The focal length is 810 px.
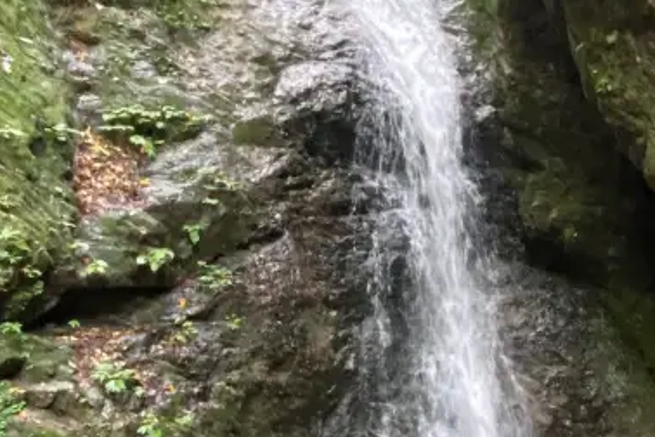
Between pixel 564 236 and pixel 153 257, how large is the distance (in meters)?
4.46

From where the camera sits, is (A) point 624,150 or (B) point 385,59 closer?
(A) point 624,150

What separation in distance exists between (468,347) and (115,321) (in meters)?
3.52

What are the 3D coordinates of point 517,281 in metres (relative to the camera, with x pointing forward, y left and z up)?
(8.85, -2.13, -0.71)

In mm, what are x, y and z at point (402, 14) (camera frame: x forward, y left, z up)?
(11087, -1058, 2746)

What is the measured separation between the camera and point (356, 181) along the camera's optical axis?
881 cm

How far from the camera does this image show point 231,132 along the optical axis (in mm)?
8500

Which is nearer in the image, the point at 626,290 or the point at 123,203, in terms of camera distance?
the point at 123,203

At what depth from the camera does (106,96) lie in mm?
8347

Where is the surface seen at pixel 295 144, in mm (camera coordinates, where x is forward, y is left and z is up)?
(8680, 301, 763)

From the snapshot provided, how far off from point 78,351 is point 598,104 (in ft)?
16.4

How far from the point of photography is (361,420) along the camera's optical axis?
749 centimetres

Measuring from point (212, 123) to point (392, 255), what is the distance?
2.27 metres

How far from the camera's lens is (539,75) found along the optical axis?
30.3 ft

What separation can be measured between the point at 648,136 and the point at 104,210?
4.77 m

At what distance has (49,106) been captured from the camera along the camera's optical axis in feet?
25.5

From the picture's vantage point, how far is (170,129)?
8.26 metres

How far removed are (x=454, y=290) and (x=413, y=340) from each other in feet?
2.77

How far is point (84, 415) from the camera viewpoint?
233 inches

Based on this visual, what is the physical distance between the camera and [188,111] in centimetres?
847
